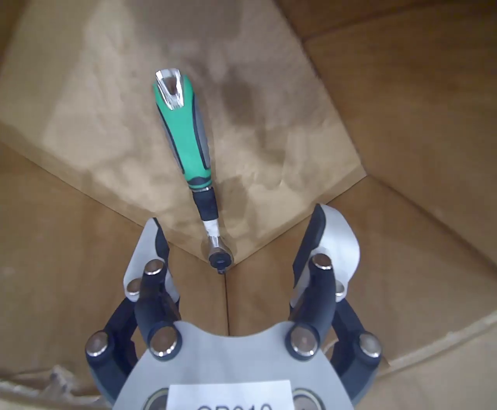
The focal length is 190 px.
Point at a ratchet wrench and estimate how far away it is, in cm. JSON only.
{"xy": [185, 140], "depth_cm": 13.6}
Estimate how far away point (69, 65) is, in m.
0.117
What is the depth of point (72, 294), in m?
0.122
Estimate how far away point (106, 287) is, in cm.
14.3
